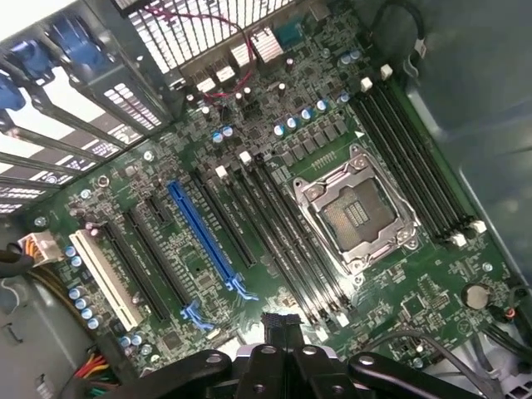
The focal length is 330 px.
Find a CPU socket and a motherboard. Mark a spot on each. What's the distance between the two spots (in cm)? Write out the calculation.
CPU socket: pixel (361, 218), depth ≈ 27.2 cm
Motherboard: pixel (302, 194), depth ≈ 27.1 cm
Gap across the image ≈ 5.3 cm
Depth gap = 27.2 − 27.1 = 0.1 cm
Total distance = √(gap across the image² + depth gap²) = √(5.3² + 0.1²) = 5.3 cm
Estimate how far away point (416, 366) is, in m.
0.273
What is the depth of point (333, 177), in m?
0.270
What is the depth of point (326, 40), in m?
0.277
